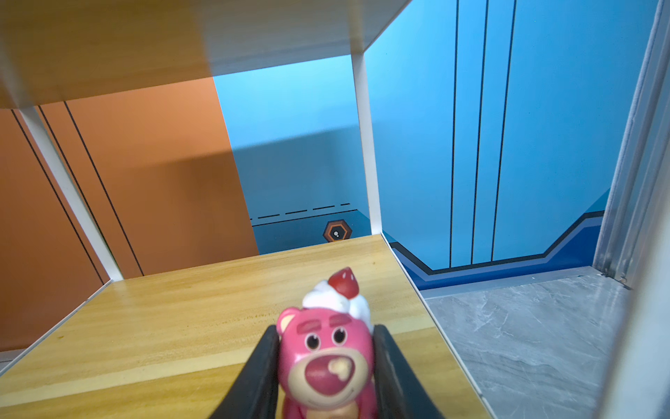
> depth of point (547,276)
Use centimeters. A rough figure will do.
Approx. 40 cm
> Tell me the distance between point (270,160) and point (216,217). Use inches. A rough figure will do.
Approx. 5 in
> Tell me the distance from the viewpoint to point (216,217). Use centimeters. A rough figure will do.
Approx. 37 cm
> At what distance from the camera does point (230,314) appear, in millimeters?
Approx. 177 mm
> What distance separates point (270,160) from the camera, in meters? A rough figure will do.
Approx. 0.35 m
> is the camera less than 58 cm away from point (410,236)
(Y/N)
Y
